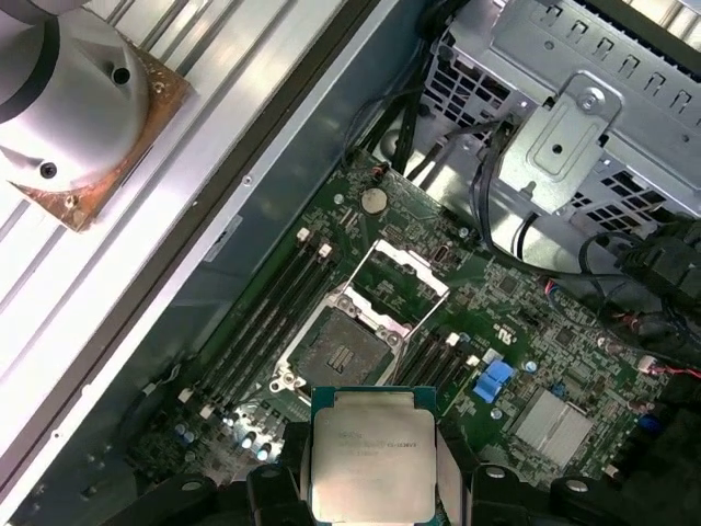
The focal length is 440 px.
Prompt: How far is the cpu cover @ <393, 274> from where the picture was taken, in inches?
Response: Close to 13.3 inches.

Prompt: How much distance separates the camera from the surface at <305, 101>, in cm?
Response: Maybe 19.4 centimeters.

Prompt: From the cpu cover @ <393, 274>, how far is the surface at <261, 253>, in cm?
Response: Just about 10.2 centimeters.

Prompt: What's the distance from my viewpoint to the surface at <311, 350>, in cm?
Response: It's roughly 33.2 centimeters from the lens.

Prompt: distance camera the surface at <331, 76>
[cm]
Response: 19.5 centimeters.

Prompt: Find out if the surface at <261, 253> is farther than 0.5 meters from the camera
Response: no

